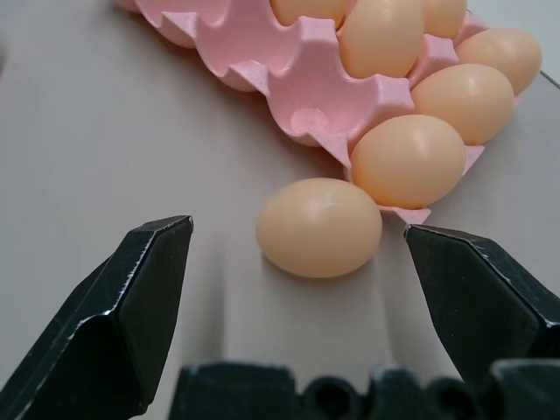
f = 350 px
object width the egg seen at (319, 225) = 45 millimetres
estimated depth of the egg seen at (319, 225) = 119 millimetres
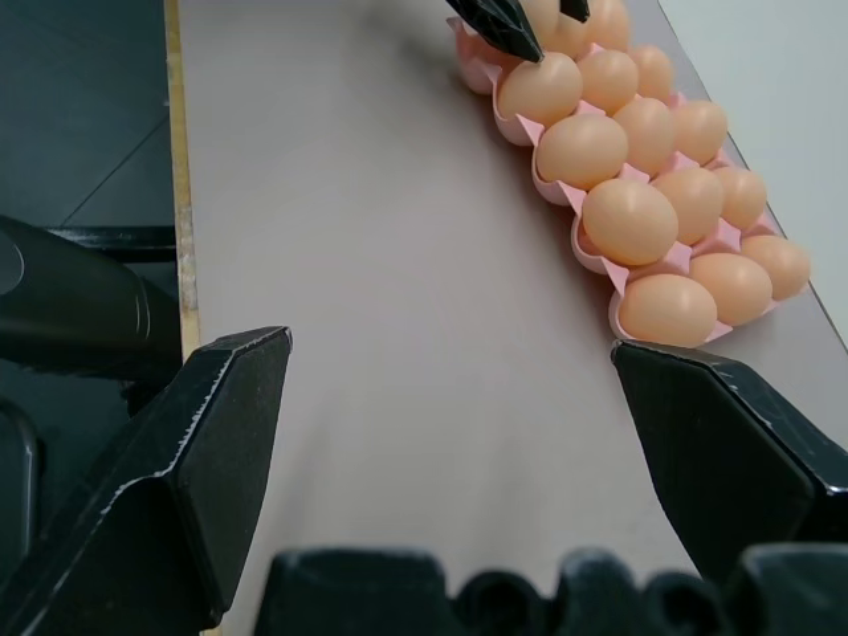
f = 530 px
estimated depth of the egg seen at (628, 217) = 246 millimetres
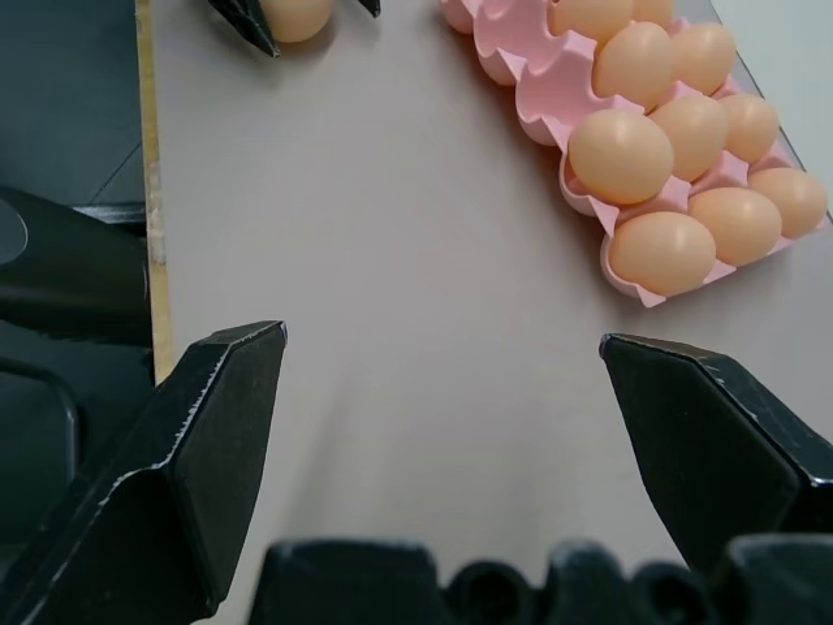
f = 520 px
estimated depth of the egg seen at (664, 253) = 219 millimetres
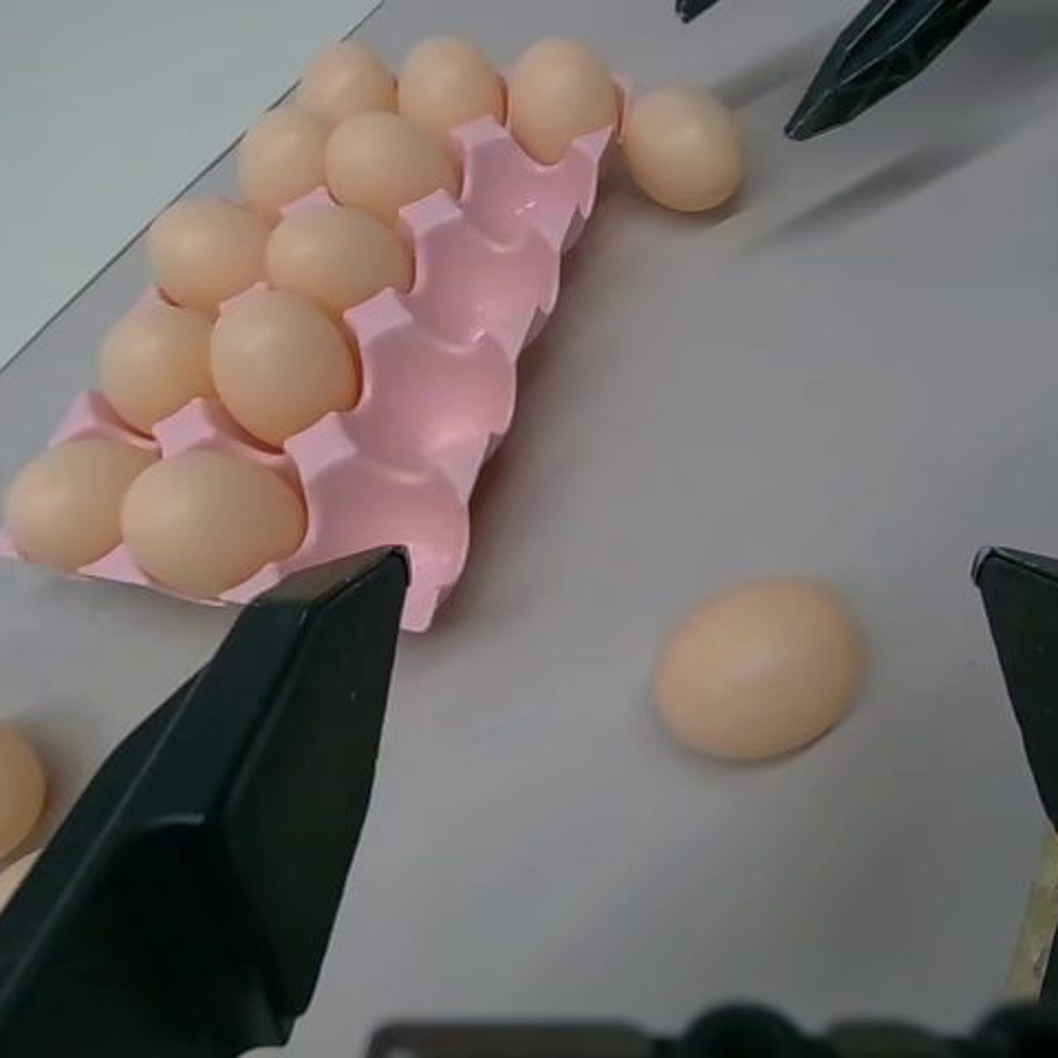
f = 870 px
estimated depth of the egg seen at (759, 671) = 179 millimetres
